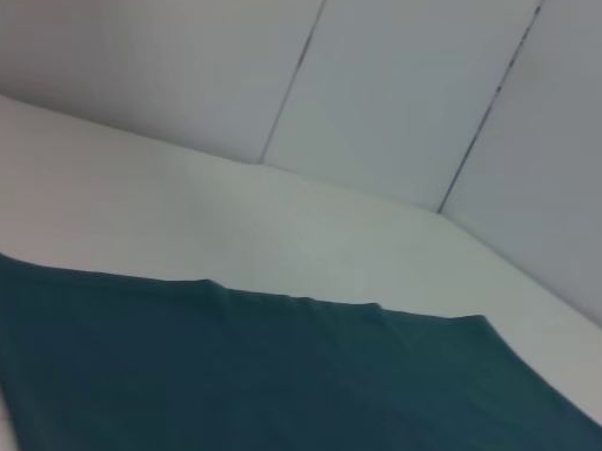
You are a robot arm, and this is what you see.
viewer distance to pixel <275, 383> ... 502 mm
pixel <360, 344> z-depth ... 623 mm
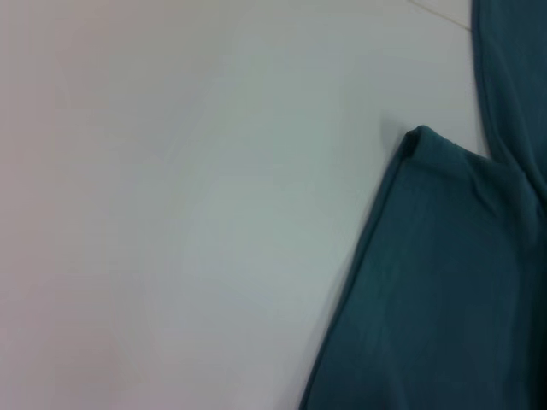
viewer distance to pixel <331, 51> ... 278 mm
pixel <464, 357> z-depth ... 232 mm
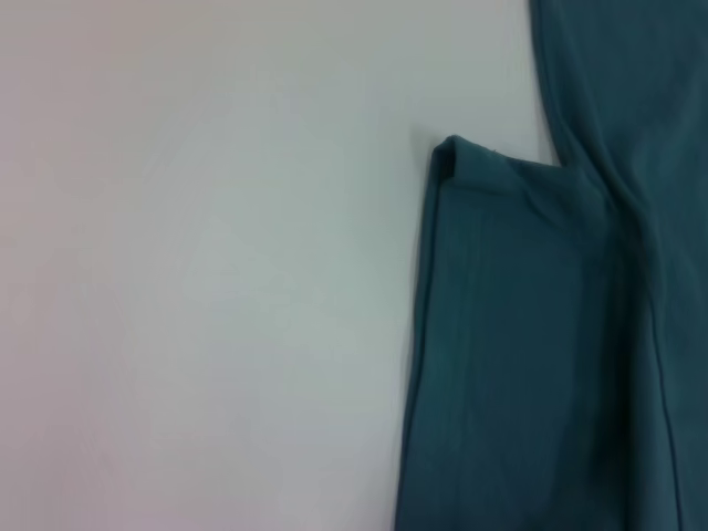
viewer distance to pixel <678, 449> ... 258 mm
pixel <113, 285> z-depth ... 190 mm
